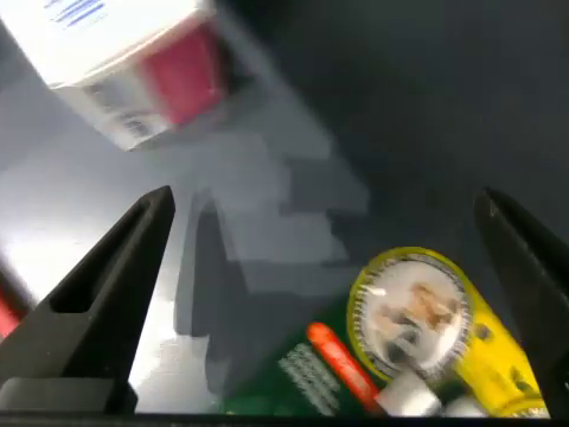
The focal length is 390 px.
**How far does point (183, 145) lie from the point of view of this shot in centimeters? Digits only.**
16.0

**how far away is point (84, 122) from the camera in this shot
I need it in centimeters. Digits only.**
15.6

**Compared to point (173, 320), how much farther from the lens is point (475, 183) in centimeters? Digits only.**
2.8

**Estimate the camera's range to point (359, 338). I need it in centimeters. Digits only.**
16.1

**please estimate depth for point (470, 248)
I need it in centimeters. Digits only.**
17.5

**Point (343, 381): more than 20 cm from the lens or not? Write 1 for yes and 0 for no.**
0

